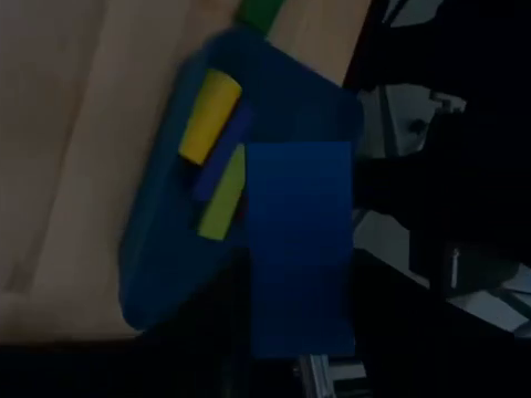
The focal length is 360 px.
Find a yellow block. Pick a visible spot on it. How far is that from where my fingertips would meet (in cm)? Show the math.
Where the fingertips would meet: at (302, 264), depth ~ 11.0 cm
Yellow block: at (220, 92), depth ~ 23.1 cm
Ahead = object depth - fingertip depth = 23.1 - 11.0 = 12.1 cm
Right of the fingertips ~ -4.1 cm
Down from the fingertips ~ -9.0 cm
Total distance = sqrt(ahead**2 + right**2 + down**2) = sqrt(12.1**2 + (-4.1)**2 + (-9.0)**2) = 15.6 cm
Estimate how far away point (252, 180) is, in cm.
9.1
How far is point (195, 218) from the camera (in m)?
0.274
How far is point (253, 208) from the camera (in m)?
0.092
